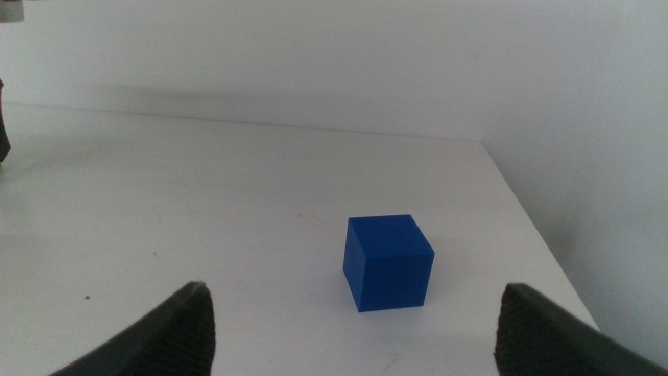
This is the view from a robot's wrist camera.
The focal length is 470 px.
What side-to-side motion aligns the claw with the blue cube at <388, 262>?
Right: 3.0 centimeters.
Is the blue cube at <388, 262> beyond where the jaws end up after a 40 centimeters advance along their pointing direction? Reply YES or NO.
NO.
